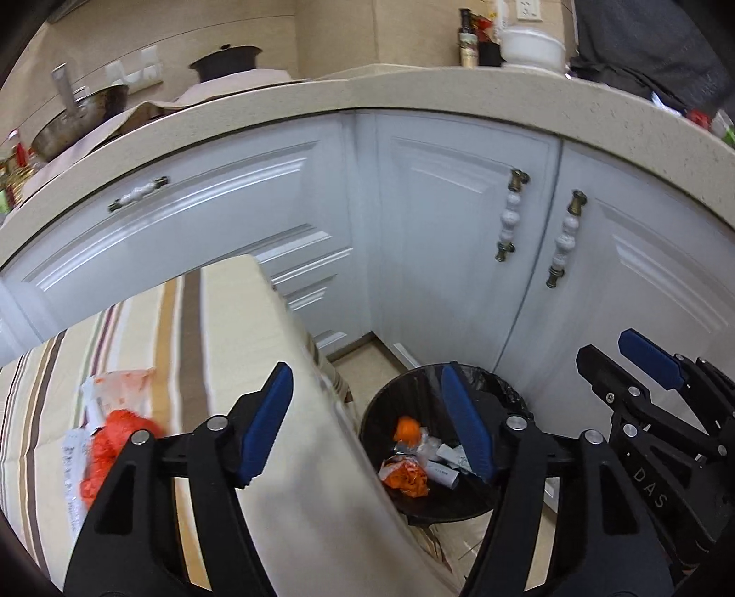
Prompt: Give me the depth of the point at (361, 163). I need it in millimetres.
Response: ~540 millimeters

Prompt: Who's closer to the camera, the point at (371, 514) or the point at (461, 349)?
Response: the point at (371, 514)

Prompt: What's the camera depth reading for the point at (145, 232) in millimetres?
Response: ~368 millimeters

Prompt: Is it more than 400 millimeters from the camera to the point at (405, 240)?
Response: yes

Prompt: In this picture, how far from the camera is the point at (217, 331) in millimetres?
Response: ~244 millimeters

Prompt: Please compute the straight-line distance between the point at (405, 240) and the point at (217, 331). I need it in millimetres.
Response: ~392 millimeters

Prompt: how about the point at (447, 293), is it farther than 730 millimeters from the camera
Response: no

